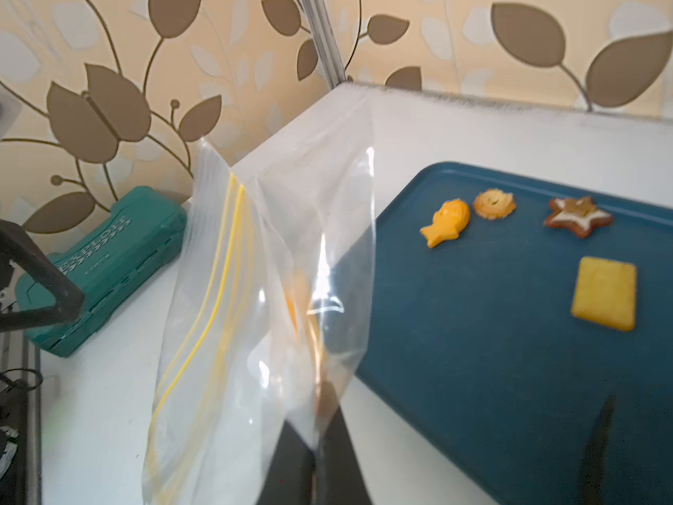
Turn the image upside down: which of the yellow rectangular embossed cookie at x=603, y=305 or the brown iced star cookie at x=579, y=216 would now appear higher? The yellow rectangular embossed cookie
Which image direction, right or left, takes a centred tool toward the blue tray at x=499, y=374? Right
